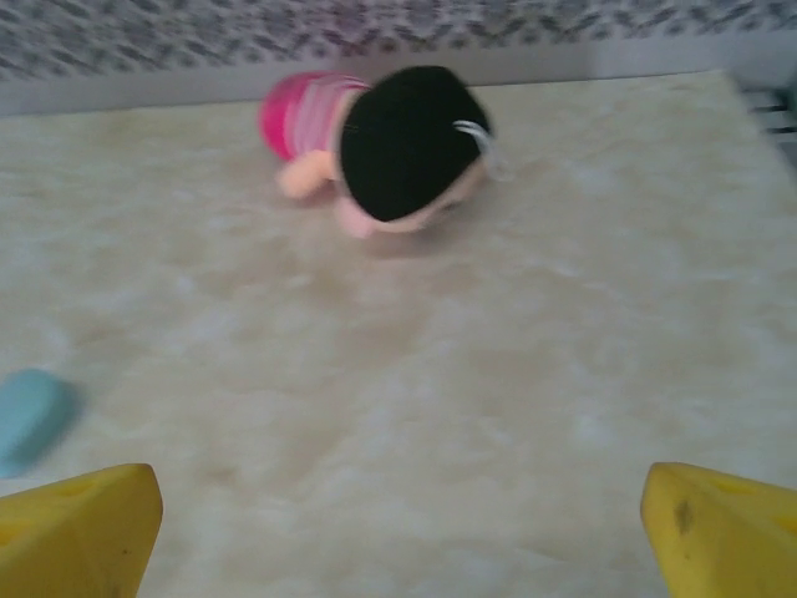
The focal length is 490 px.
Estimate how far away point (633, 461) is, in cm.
25.0
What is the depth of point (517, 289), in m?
0.316
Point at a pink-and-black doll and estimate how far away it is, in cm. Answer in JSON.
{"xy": [387, 142], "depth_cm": 29.5}
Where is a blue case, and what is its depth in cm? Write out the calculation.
Location: (28, 417)
Edge pixels: (41, 370), (41, 457)
Size in the image = 457 − 370 = 87 px
Physical size ≈ 4.8 cm
Depth = focal length × physical size ÷ size in the image = 490 × 4.8 ÷ 87 = 27.0 cm
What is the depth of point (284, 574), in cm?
23.2
